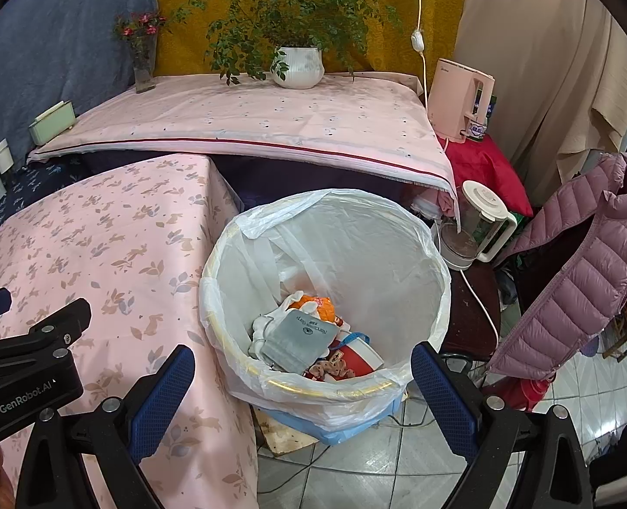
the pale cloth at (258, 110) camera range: 0.53 meters
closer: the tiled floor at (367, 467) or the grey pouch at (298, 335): the grey pouch
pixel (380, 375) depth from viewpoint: 0.19 meters
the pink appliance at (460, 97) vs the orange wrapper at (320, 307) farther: the pink appliance
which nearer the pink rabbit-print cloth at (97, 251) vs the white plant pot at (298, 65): the pink rabbit-print cloth
